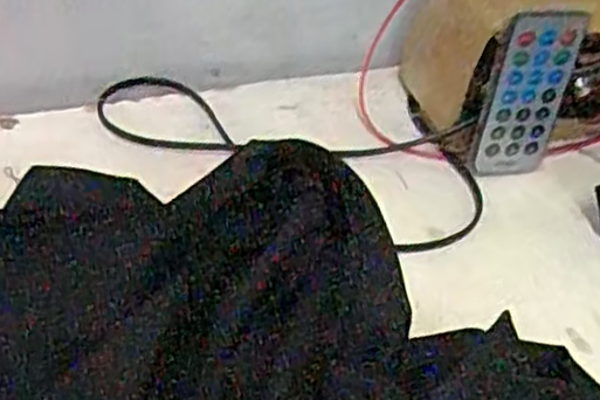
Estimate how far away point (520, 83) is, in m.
0.41
